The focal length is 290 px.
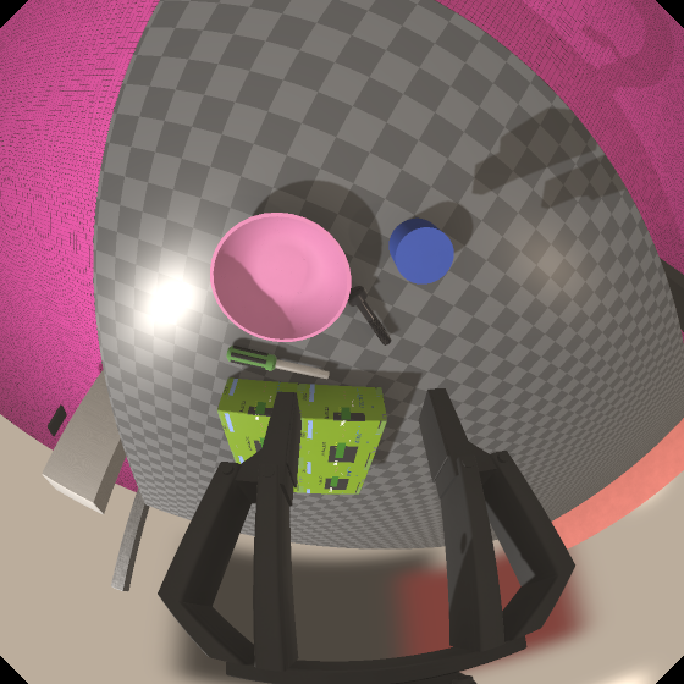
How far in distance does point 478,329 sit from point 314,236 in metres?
0.20

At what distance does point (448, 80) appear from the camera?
0.469ft

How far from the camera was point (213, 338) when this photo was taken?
0.932 feet

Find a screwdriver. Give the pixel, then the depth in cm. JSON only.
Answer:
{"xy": [270, 362], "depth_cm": 28.5}

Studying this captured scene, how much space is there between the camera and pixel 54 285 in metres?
1.14

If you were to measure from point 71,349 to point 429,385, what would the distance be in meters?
2.37

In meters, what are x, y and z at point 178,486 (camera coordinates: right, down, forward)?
(-0.376, 0.333, 0.534)

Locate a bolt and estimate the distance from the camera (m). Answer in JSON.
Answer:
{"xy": [362, 304], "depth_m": 0.249}

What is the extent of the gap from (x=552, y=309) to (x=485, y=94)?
23.9 cm

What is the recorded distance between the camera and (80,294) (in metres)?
1.21

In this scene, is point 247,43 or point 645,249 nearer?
point 247,43

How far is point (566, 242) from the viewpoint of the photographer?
0.22m

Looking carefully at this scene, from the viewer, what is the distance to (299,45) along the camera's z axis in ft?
0.42

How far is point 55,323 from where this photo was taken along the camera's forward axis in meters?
1.31

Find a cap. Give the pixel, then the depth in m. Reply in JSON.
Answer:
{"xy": [420, 251], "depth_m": 0.204}

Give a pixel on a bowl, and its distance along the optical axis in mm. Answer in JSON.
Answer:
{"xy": [280, 277], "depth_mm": 242}

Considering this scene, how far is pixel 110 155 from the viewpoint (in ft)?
0.52

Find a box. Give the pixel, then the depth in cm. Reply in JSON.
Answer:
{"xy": [326, 429], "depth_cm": 29.9}

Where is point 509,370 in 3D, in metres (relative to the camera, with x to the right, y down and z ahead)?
(0.216, 0.037, 0.327)

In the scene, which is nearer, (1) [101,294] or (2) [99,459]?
(1) [101,294]

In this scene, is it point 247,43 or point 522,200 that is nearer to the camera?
point 247,43
